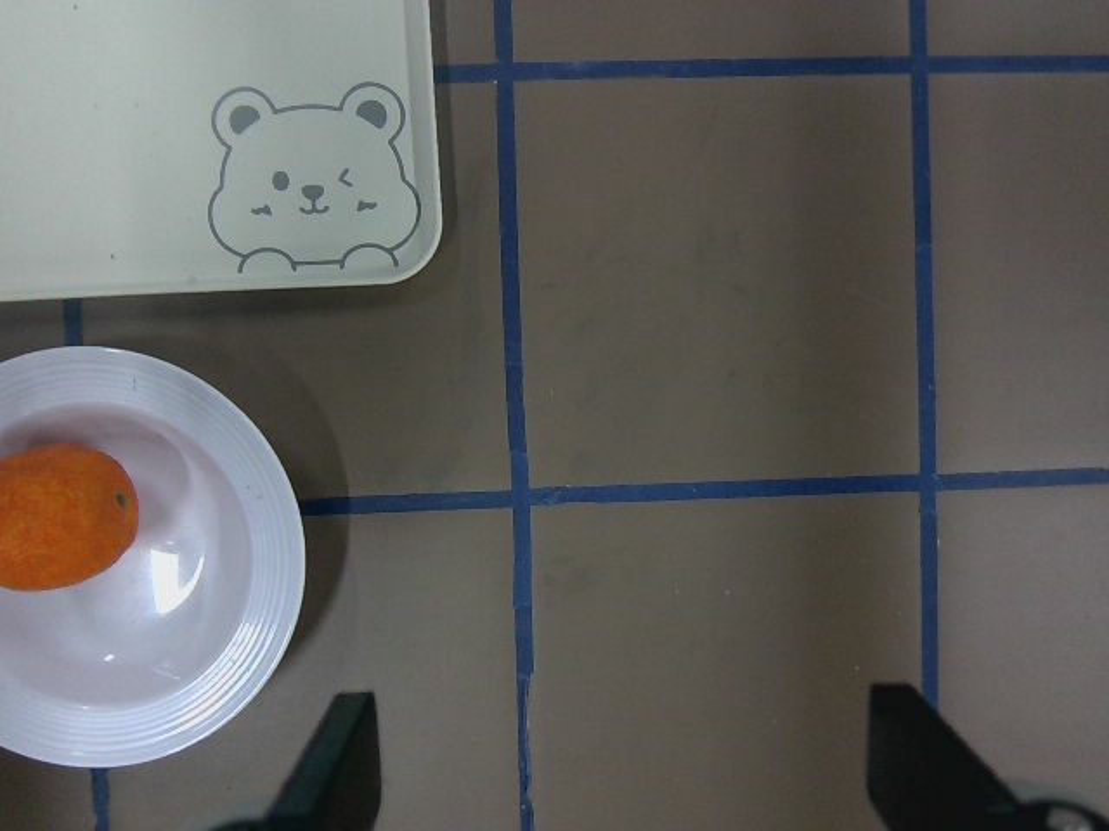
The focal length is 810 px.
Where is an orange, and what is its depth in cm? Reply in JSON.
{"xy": [66, 494], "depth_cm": 39.0}
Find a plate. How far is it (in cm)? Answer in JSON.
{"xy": [125, 665], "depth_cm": 44.5}
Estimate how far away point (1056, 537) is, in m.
0.473
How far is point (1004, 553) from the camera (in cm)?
47.2
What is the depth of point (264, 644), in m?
0.433
